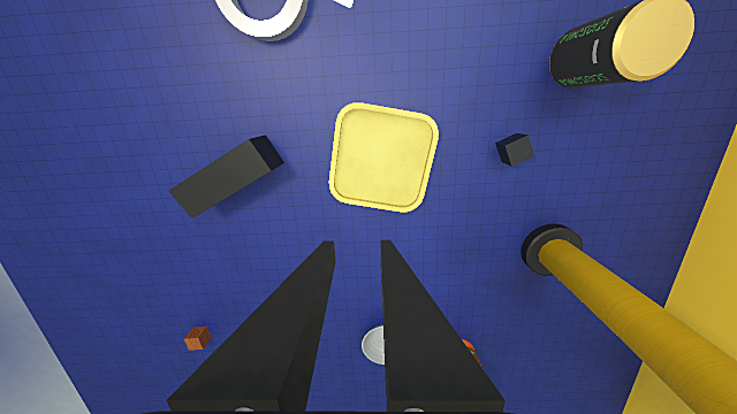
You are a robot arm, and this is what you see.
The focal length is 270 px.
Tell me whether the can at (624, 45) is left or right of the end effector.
right
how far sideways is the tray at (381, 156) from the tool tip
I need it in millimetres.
right: 21 mm
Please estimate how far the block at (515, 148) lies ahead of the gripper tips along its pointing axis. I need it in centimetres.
25.1 cm
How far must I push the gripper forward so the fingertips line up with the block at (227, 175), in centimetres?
22.3 cm
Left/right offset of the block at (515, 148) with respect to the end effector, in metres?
right: 0.204 m
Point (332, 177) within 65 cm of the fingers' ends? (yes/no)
yes
